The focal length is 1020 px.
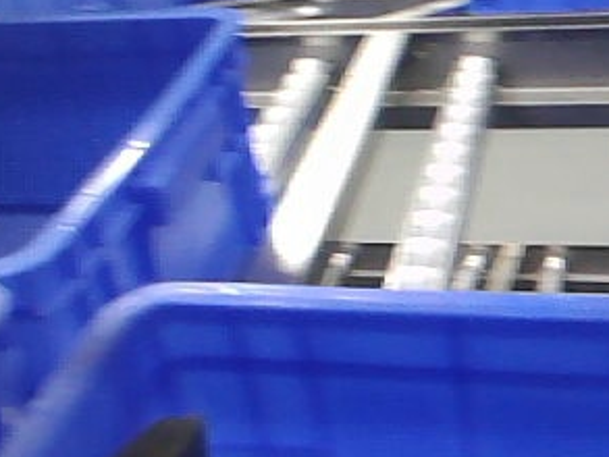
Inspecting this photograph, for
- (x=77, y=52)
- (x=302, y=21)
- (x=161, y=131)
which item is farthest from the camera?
(x=302, y=21)

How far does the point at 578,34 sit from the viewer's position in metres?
1.032

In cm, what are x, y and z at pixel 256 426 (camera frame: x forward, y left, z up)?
(46.5, 2.1, -8.8)

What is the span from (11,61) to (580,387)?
1.789 ft

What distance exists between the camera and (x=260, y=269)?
0.713 metres

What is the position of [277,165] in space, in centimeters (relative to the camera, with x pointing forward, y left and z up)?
(91.4, 2.4, 5.6)

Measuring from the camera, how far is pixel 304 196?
2.612 ft

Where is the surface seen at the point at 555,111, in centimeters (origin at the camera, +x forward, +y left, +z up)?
(106.0, -26.6, 12.4)

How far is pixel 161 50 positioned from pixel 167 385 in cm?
36.5

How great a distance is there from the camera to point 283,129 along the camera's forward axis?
0.967m

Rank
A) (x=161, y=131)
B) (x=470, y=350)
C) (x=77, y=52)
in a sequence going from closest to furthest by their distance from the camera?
(x=470, y=350), (x=161, y=131), (x=77, y=52)

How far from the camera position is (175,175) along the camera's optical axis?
60.7cm

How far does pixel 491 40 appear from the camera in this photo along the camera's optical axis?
1.059 metres

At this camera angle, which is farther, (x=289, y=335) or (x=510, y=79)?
(x=510, y=79)

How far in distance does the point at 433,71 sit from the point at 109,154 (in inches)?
16.04

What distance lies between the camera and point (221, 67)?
0.693 m

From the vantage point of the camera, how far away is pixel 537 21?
1.055 meters

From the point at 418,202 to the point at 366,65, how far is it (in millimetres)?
257

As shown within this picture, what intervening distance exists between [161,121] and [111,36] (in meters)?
0.190

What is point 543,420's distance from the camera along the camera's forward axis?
1.378 ft

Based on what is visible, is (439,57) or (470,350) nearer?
(470,350)

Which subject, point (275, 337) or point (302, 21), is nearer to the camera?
point (275, 337)

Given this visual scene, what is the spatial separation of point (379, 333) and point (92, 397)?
11.3 cm
